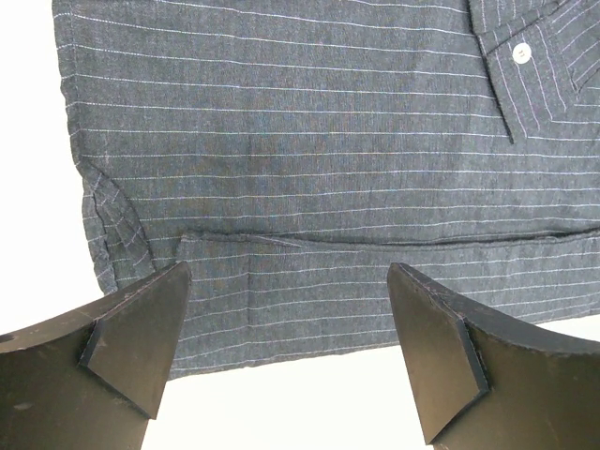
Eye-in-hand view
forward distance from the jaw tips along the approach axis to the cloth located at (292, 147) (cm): 8.8
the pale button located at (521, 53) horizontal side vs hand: right
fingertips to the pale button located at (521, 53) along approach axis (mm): 147
